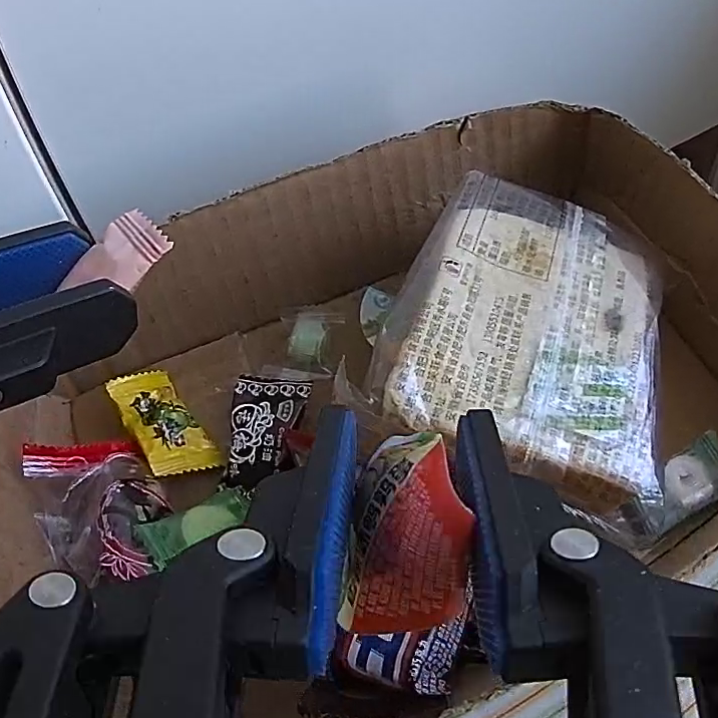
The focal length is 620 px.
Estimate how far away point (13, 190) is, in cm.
22.6
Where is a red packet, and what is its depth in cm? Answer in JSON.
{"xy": [410, 541], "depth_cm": 9.1}
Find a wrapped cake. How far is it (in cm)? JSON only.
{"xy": [525, 330], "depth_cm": 17.4}
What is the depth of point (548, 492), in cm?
9.1
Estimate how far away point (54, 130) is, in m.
0.227
